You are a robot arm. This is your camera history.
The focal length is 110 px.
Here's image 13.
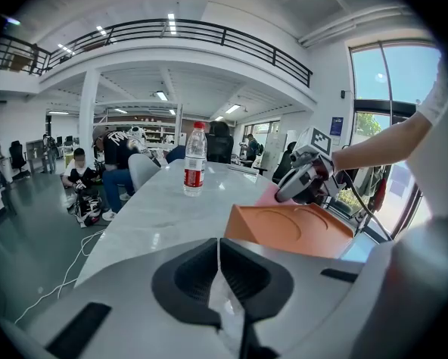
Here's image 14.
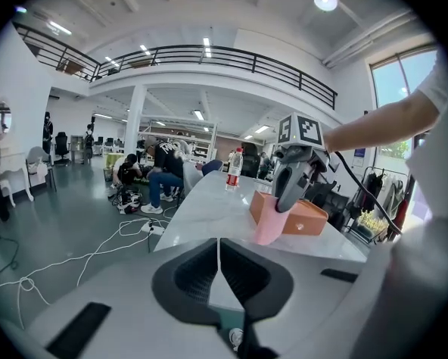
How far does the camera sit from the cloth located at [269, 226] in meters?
0.21m
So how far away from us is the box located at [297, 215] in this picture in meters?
0.29m
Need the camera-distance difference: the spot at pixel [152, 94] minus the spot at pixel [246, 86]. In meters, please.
0.83m
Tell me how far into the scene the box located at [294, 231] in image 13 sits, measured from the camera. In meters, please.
0.17m
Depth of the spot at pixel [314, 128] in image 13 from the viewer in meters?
0.21m
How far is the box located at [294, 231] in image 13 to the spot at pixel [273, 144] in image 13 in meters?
3.87m
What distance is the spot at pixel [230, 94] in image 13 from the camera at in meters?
3.17m
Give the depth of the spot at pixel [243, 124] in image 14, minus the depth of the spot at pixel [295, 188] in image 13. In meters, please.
4.28m
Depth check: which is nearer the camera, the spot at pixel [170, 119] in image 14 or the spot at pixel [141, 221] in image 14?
the spot at pixel [141, 221] in image 14
